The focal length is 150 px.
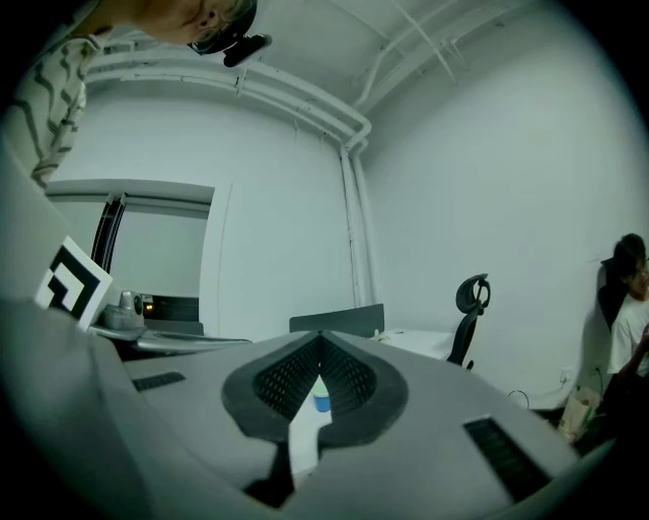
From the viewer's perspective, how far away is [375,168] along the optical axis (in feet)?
5.13

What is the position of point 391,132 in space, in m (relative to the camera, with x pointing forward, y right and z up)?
(1.391, 0.831, 1.465)

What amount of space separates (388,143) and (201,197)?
1.93 meters

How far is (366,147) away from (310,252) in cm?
165.8

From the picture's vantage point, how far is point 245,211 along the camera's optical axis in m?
0.92

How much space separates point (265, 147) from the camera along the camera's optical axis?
1089 millimetres

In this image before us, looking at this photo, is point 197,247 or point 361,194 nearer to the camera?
point 197,247

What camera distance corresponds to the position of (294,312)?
0.95 m

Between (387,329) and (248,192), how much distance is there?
1610 millimetres

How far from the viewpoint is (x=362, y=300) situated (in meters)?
1.15

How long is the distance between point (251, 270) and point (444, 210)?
147.1 centimetres

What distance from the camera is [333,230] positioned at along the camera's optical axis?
1.28 metres

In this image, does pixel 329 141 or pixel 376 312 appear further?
pixel 329 141

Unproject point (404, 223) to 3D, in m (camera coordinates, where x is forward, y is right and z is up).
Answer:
(1.268, 0.755, 0.311)

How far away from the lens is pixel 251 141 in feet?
3.39

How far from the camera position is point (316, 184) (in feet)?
4.25

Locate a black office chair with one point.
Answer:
(467, 304)
